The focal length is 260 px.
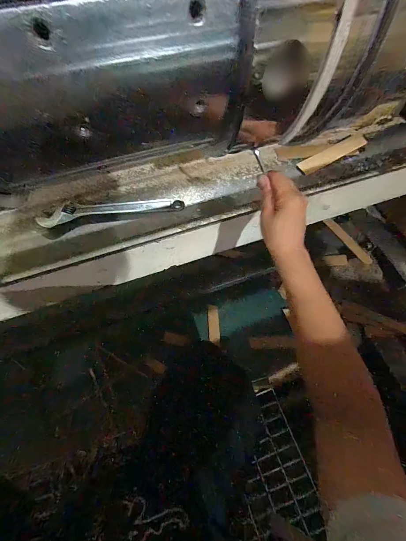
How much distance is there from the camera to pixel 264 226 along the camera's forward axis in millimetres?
354

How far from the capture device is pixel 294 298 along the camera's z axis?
0.350 m

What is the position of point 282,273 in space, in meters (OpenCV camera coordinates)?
(0.109, 0.004, 0.352)

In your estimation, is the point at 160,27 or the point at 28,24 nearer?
the point at 28,24

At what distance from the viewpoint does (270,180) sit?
13.33 inches

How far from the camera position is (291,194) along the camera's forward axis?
0.329 meters

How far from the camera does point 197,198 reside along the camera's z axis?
22.23 inches

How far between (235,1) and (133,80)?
9.4 centimetres

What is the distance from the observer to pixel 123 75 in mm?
212

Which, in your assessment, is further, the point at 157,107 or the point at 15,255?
the point at 15,255

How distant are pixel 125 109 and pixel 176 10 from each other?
8.6 centimetres

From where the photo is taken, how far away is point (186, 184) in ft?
1.912

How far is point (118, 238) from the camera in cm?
51.9

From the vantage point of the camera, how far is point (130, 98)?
0.230 meters

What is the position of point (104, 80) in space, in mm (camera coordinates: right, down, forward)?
(-80, -154, 209)

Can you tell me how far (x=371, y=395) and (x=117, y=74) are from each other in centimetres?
40.4

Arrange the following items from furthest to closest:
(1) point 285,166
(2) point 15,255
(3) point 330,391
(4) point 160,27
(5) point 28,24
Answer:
(1) point 285,166 → (2) point 15,255 → (3) point 330,391 → (4) point 160,27 → (5) point 28,24

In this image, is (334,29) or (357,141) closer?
(334,29)

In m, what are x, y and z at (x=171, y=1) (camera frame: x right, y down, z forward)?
(-0.021, -0.177, 0.171)

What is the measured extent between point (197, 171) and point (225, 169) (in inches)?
2.58

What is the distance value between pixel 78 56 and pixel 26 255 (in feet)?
1.375

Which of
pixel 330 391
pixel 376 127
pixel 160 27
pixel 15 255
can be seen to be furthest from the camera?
pixel 376 127

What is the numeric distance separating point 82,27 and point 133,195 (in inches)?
16.03
